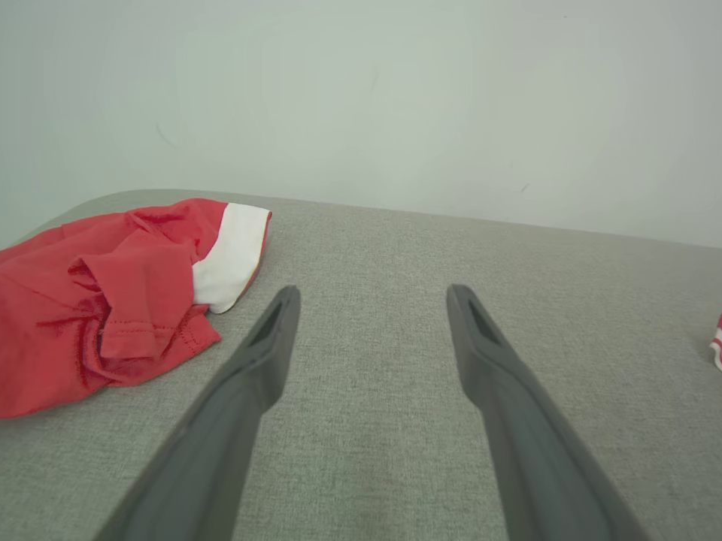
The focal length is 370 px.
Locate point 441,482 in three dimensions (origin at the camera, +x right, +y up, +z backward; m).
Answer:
(0.040, -0.104, -0.173)

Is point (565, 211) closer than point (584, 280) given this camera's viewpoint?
No

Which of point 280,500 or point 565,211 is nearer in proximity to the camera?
point 280,500

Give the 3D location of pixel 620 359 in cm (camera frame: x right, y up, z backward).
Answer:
(18.2, -6.2, -24.8)

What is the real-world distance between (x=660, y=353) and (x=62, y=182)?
0.854 meters

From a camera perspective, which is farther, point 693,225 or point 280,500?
point 693,225

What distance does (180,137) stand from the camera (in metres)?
0.593

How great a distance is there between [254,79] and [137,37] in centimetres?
17.0

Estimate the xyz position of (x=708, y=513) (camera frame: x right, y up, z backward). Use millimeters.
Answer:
(179, -125, -170)

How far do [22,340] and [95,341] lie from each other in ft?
0.103

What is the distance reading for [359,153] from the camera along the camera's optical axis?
1.954 feet

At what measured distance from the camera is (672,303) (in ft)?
1.037

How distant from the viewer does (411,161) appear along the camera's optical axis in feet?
1.962

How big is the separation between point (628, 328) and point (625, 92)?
0.443 metres

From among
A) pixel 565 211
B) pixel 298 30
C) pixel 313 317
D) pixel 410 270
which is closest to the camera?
pixel 313 317

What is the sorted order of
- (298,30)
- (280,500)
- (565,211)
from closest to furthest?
(280,500)
(298,30)
(565,211)

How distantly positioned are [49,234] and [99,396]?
16.6cm

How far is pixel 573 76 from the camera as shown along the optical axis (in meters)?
0.528

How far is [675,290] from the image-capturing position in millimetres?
341

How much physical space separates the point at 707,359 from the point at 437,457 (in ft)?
0.763

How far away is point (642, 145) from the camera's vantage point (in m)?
0.569

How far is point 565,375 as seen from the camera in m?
0.231

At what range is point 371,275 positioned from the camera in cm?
30.2
